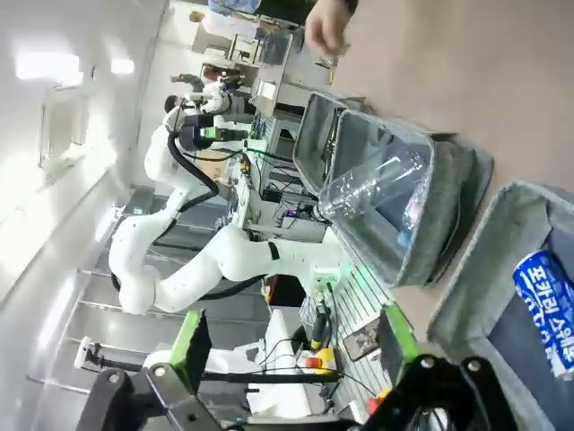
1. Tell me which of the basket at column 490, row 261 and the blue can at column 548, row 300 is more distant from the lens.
the basket
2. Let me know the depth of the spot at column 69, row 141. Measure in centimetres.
approximately 269.6 cm
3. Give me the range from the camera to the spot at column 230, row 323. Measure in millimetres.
approximately 3686 mm
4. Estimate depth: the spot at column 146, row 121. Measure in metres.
approximately 5.065 m
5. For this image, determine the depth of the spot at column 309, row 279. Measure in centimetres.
approximately 101.2 cm
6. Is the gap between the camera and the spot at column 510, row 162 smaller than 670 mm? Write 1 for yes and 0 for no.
1
